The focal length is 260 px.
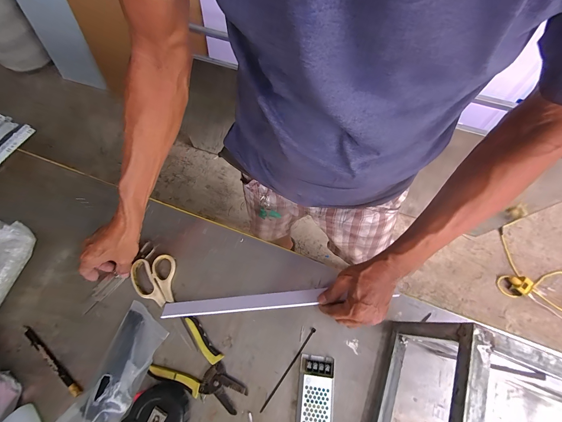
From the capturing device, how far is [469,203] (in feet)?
1.07

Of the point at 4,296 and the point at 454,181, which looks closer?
the point at 454,181

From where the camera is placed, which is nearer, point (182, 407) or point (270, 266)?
point (182, 407)

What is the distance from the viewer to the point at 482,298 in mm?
1213

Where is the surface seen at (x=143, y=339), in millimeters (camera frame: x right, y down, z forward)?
(-223, 208, 426)

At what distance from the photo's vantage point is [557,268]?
123.9 cm

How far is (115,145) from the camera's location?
1.43 metres

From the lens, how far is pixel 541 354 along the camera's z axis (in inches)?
10.08

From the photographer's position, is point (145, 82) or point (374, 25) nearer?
point (374, 25)

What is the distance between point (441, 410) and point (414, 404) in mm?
39

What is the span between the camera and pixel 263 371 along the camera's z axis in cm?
42.7

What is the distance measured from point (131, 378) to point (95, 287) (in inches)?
6.84

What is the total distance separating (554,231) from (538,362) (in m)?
1.56

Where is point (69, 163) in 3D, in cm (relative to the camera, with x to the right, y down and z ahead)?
(-122.8, -27.7, 151.2)

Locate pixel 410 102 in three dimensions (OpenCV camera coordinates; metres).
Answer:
(0.128, -0.108, 0.264)

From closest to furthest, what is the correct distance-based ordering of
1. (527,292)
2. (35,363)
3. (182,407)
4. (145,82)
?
(145,82)
(182,407)
(35,363)
(527,292)

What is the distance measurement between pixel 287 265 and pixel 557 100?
40.9 centimetres

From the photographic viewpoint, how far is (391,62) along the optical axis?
202mm

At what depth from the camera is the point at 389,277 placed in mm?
374

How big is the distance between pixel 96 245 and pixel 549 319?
67.19 inches

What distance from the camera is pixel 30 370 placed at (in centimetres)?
42.7

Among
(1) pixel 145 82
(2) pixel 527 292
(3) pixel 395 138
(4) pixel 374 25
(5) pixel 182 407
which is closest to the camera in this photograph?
(4) pixel 374 25

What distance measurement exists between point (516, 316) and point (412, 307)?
111.9cm
